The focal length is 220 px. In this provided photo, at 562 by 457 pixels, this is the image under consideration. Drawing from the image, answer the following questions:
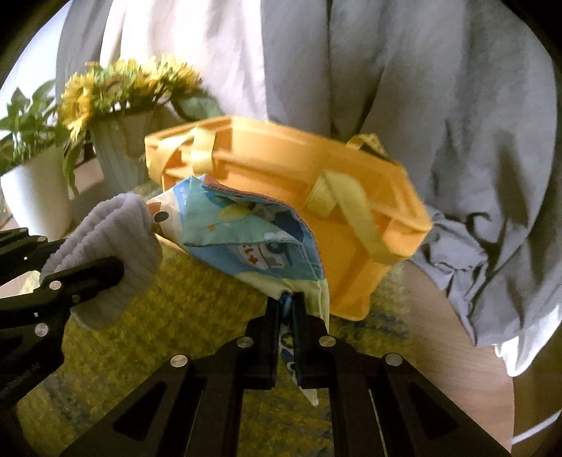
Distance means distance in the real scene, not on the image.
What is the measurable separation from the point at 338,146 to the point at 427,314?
11.08 inches

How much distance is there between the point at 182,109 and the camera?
276 millimetres

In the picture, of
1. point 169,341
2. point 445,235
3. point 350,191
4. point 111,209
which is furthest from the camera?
point 445,235

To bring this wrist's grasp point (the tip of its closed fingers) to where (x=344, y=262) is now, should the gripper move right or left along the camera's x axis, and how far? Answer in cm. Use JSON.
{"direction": "right", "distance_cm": 5.4}

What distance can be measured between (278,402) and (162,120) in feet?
1.38

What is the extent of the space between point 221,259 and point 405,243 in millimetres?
137

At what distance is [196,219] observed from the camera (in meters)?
0.10

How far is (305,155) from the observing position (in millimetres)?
300

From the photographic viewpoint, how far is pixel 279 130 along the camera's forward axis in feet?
0.97

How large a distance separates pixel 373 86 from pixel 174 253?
36.4cm

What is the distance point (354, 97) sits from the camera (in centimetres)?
25.8

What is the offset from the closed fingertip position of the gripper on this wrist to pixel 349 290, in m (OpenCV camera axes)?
(0.064, 0.012, 0.075)

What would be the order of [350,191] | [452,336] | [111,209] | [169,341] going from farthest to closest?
1. [452,336]
2. [169,341]
3. [350,191]
4. [111,209]

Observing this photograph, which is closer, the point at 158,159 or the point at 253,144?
the point at 158,159

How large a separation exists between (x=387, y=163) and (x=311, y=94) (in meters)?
0.15

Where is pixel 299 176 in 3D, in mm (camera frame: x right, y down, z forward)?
(11, -46, 151)

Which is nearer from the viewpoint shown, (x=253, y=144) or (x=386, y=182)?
(x=386, y=182)

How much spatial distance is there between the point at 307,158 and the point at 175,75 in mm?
256

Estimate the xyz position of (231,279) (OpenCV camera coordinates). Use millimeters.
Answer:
(-59, 43, 237)

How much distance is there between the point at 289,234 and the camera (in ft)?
0.32

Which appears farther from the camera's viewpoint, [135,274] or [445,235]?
[445,235]

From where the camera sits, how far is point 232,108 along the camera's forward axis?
1.131ft

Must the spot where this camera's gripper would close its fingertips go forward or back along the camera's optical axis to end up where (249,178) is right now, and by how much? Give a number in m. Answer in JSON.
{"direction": "forward", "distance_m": 0.042}

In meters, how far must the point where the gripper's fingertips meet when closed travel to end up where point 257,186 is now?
0.10

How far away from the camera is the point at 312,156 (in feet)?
0.98

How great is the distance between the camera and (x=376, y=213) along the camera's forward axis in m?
0.14

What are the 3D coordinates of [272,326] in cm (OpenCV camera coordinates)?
(-0.5, 3.4, 8.3)
